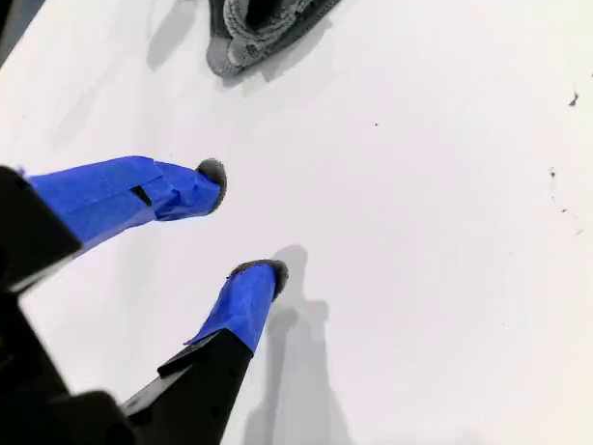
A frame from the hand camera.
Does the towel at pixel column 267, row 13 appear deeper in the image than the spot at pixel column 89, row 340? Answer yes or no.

No

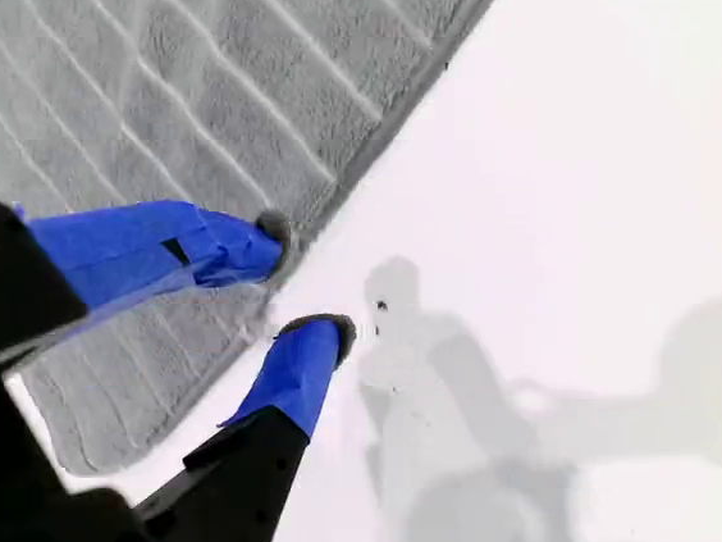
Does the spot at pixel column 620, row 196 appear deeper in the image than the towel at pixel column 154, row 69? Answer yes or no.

No

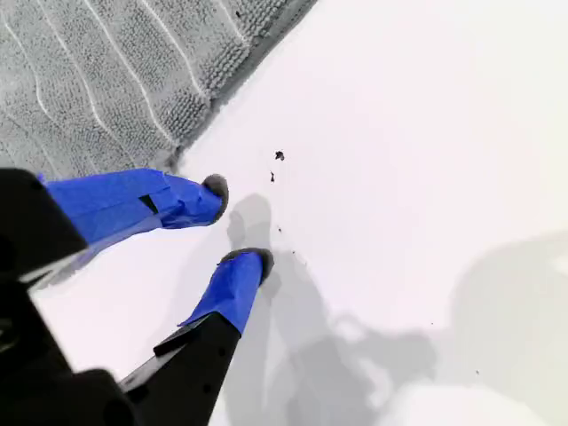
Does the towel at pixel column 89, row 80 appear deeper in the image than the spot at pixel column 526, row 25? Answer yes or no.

Yes

